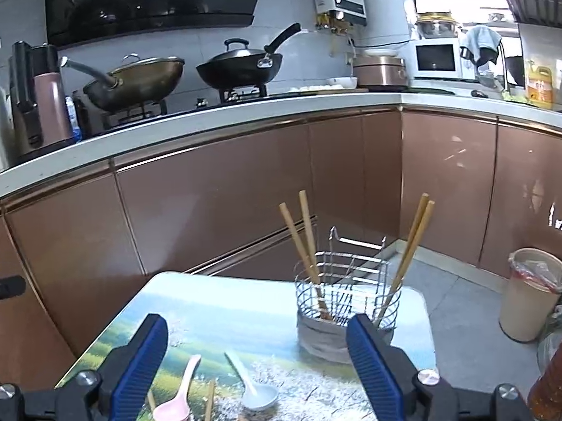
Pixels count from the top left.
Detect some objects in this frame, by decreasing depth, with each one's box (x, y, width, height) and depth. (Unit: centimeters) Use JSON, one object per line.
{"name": "white microwave", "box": [408, 38, 68, 43], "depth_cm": 126.7}
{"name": "black wok", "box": [197, 23, 104, 68], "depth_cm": 88.4}
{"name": "black wok", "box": [61, 57, 124, 55], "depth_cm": 70.4}
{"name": "wooden chopstick", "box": [374, 200, 61, 126], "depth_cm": 33.1}

